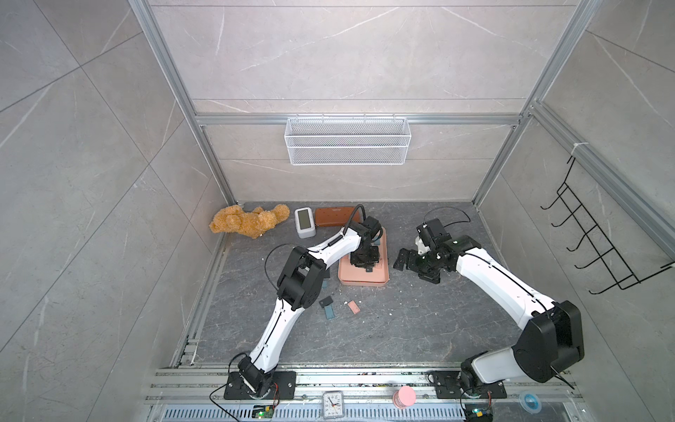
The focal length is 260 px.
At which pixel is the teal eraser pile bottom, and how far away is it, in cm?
(329, 313), 88.7 cm
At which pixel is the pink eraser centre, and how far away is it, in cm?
(355, 308), 89.7 cm
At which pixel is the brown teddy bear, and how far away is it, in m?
(254, 223), 1.008 m
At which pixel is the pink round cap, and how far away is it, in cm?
(405, 397), 65.4 cm
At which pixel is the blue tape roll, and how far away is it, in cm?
(530, 402), 73.1 cm
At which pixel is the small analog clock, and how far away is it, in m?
(333, 402), 0.712 m
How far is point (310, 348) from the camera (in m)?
0.823
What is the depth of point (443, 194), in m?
1.240
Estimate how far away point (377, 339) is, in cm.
84.3
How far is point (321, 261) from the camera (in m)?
0.611
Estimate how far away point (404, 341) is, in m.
0.836
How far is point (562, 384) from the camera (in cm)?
77.2
